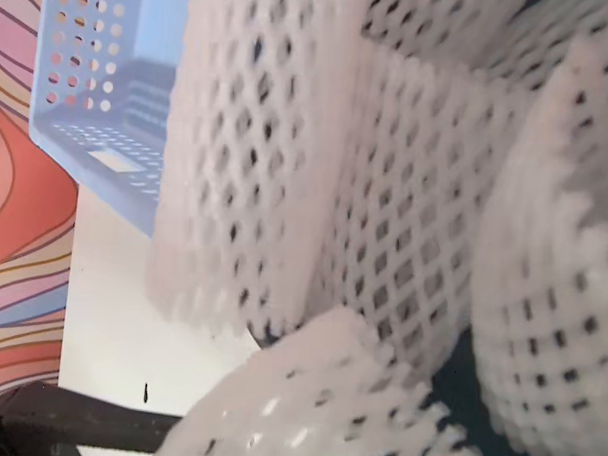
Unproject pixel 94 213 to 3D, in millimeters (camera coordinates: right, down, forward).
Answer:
(-207, -13, 494)

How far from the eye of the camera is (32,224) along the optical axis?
22.57 inches

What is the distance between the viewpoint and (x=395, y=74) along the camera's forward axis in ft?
0.520

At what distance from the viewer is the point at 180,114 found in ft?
0.541

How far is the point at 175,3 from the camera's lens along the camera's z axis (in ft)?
1.260

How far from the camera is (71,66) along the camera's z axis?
40.1 cm

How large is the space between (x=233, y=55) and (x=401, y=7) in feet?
0.174

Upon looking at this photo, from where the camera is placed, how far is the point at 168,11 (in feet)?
1.285

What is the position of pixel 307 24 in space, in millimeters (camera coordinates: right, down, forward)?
(0, -54, 151)

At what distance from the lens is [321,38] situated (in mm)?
153

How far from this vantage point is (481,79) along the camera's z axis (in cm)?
15.8

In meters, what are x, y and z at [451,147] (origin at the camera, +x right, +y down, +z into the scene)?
(0.039, -0.022, 0.159)

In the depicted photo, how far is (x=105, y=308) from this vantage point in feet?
1.545
